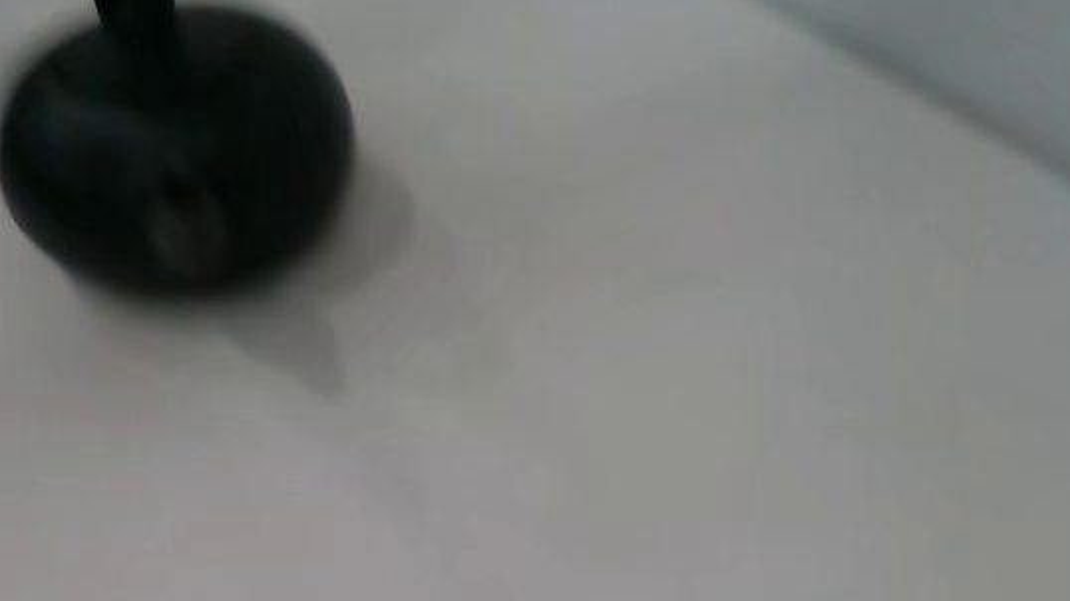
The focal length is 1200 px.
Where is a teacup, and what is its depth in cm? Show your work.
Location: (174, 146)
Opposite edges: (41, 56), (351, 162)
Size in the image = √((351 − 41)² + (162 − 56)²) = 328 px
True size ≈ 11.3 cm
Depth = focal length × true size / size in the image = 1200 × 11.3 / 328 = 41.3 cm
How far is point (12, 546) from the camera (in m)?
0.375
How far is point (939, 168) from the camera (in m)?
0.494
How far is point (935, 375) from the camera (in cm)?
39.8
